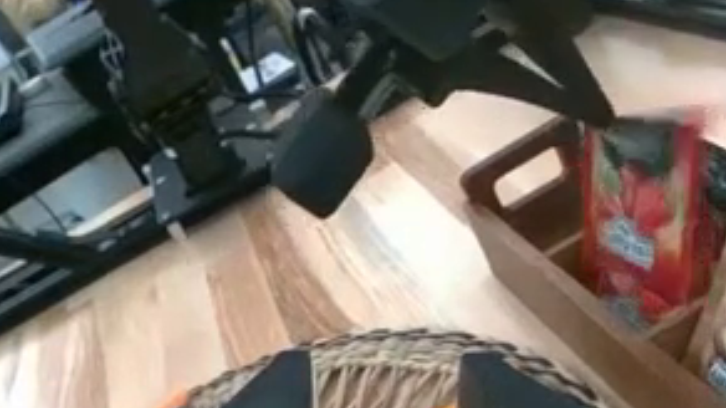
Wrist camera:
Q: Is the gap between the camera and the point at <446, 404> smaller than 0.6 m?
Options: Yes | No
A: Yes
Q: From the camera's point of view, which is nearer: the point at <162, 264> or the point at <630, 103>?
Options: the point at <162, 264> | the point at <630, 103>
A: the point at <630, 103>
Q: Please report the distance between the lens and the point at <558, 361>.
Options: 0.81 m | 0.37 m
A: 0.37 m
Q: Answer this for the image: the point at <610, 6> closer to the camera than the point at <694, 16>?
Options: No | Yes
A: No
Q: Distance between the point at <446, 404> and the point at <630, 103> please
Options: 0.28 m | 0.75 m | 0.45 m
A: 0.28 m
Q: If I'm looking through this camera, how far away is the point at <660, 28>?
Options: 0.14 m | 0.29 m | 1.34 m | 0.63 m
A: 0.63 m
